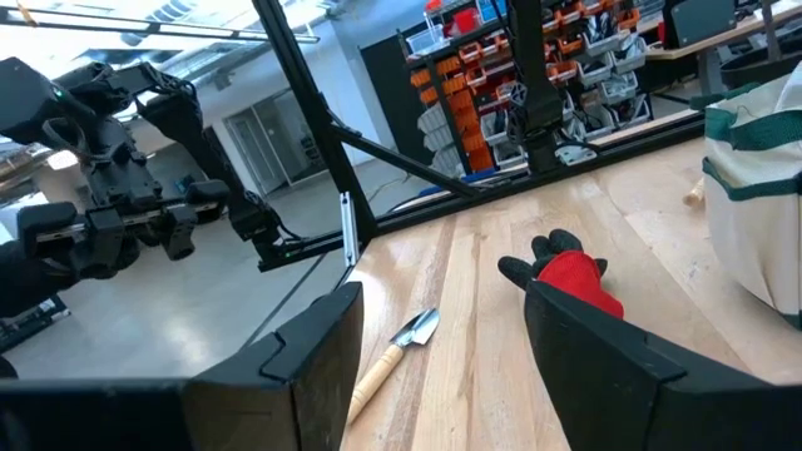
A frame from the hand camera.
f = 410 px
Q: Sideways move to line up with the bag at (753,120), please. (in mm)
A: Right by 208 mm.
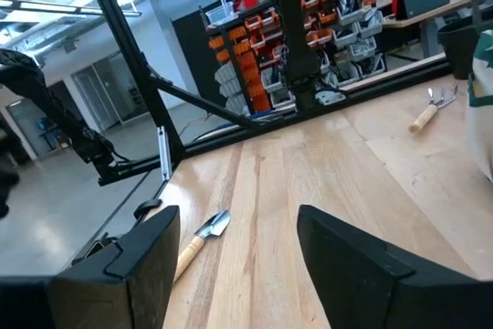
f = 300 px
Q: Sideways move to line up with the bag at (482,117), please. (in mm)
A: Right by 242 mm.
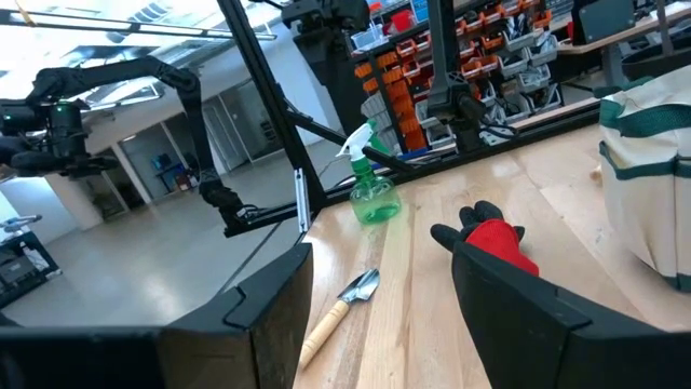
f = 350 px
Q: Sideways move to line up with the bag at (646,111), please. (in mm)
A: Right by 203 mm.
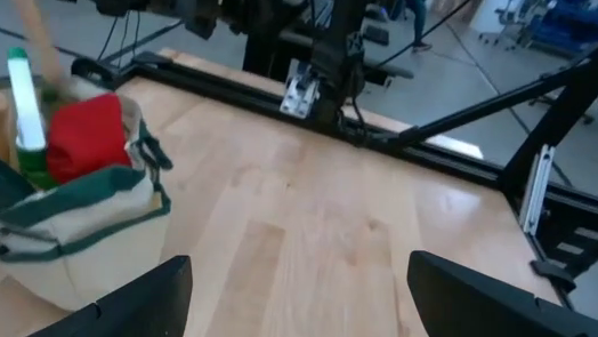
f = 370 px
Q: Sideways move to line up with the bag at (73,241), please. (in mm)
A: Left by 137 mm.
